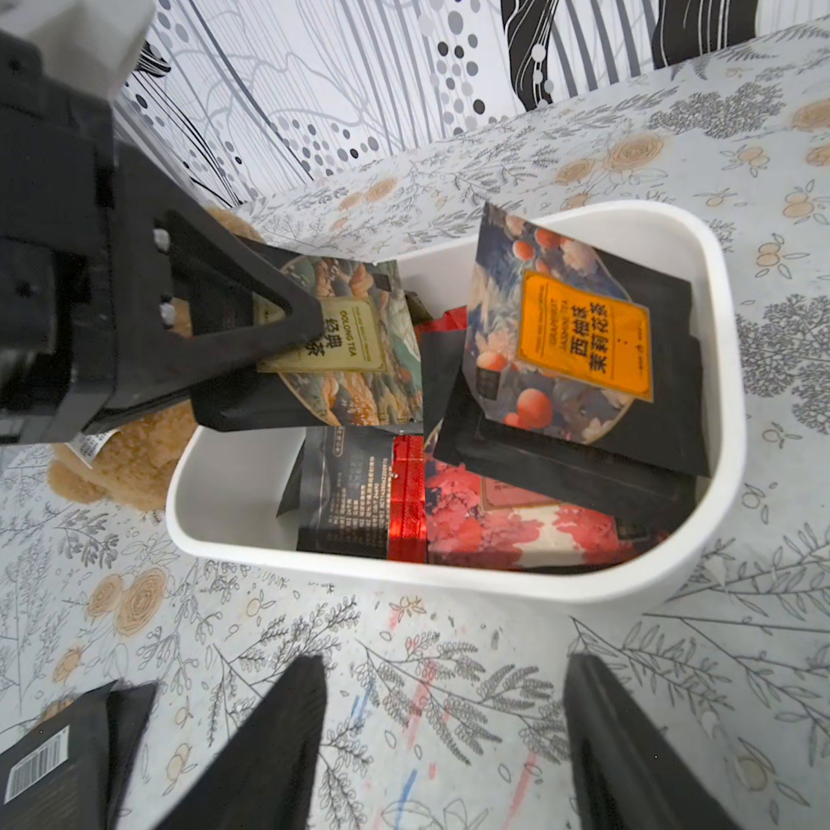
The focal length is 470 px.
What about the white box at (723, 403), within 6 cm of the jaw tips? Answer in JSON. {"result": false}
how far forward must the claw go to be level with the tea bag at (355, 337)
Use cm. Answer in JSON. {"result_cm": 12.2}
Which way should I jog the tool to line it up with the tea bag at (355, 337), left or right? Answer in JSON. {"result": "left"}
